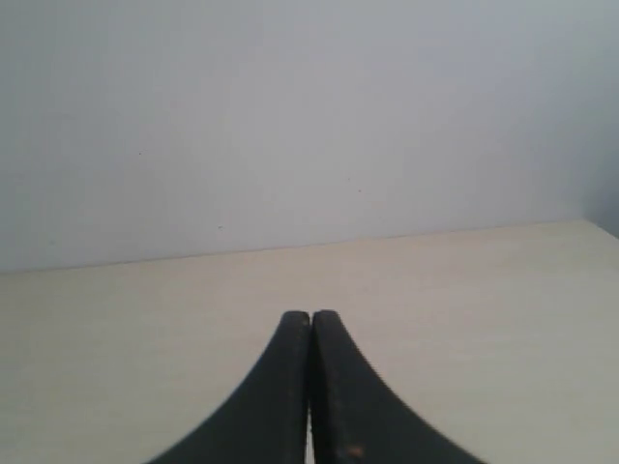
What distance is there between the surface at (484, 354) and the surface at (354, 190) in centimetres? Return JSON.
Answer:
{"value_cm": 28.9}
Estimate depth: the surface at (534, 217). (Unit: centimetres) Return JSON.
Answer:
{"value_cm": 71.5}
Distance of the surface at (484, 354) from the lens in centimetres? Return JSON.
Answer:
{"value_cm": 46.1}
camera to the surface at (52, 361) distance pls
(Unit: centimetres) Return JSON.
Answer:
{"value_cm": 49.6}
What's the distance from my viewpoint to the surface at (109, 397) in centimetres? Return JSON.
Answer:
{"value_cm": 44.0}
Determine whether the surface at (354, 190) is located at a distance greater than 90 cm from the camera. Return JSON.
Answer:
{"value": false}
Which is farther out, the surface at (380, 72) or the surface at (203, 414)? Return JSON.
Answer:
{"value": "surface at (380, 72)"}
